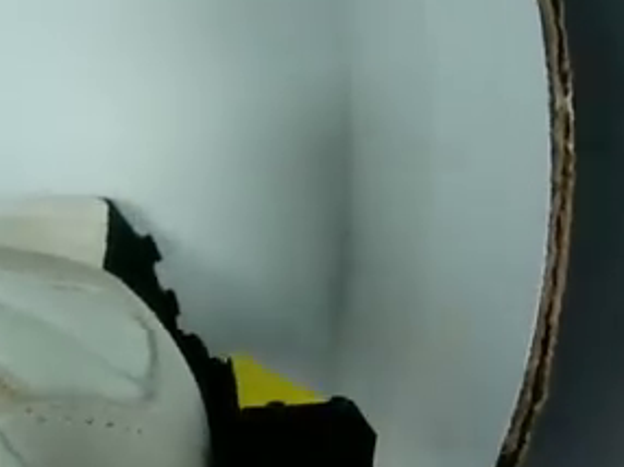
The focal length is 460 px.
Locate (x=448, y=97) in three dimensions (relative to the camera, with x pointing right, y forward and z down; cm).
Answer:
(3.0, 9.2, -2.8)

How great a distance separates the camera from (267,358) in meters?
0.164

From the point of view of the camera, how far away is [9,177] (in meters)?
0.134

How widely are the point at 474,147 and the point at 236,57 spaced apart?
3.67 inches

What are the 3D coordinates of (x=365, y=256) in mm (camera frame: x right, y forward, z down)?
(18, 152, 8)

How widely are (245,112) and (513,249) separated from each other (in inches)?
4.07

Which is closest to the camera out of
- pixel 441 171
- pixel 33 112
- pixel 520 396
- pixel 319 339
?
pixel 520 396

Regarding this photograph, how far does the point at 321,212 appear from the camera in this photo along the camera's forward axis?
0.523ft

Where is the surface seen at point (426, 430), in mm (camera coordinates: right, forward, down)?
(30, 102, 47)

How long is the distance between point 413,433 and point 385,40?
105 millimetres

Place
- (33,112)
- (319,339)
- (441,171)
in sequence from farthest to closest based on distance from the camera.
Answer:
(319,339), (33,112), (441,171)

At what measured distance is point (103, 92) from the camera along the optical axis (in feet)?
0.451

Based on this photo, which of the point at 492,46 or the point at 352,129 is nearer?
the point at 492,46

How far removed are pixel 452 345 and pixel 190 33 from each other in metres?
0.124

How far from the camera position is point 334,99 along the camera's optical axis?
15.5 centimetres

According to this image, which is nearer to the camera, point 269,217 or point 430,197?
point 430,197

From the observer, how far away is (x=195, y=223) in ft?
0.494

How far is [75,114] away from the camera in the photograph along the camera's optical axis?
136mm

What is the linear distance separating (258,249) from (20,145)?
0.091 m

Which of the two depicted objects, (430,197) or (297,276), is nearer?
(430,197)

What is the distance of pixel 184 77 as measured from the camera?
0.143 metres

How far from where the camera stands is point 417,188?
11.2 cm

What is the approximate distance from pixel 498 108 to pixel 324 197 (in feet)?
0.292
